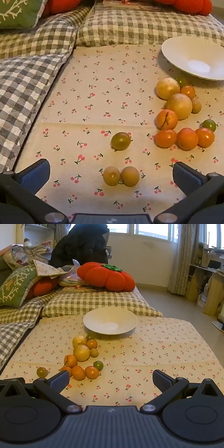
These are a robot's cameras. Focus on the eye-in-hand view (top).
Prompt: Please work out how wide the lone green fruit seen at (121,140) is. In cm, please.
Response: Edge to edge, the lone green fruit seen at (121,140) spans 3.3 cm.

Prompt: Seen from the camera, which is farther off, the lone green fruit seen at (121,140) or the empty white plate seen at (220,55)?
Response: Comparing the lone green fruit seen at (121,140) with the empty white plate seen at (220,55), the object at greater depth is the empty white plate.

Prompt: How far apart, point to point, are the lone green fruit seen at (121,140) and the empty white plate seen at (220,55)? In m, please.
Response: The lone green fruit seen at (121,140) and the empty white plate seen at (220,55) sit about 0.390 m from each other.

